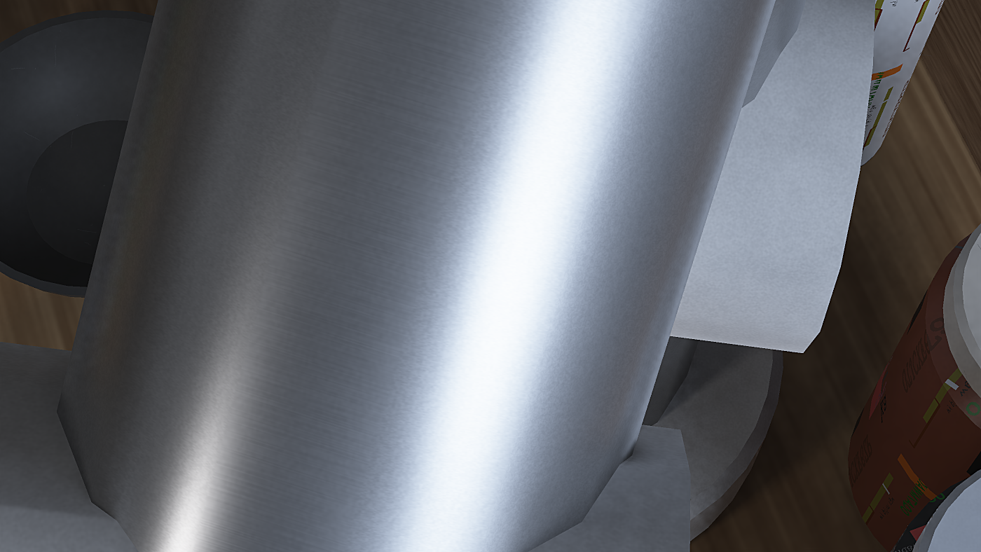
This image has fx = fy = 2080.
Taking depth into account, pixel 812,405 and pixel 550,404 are 419 mm apart.
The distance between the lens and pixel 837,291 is 699 mm.
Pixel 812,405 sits 680 mm from the camera.
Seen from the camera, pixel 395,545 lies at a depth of 271 mm.
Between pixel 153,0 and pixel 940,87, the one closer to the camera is pixel 153,0.
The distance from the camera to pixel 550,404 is 274 mm.
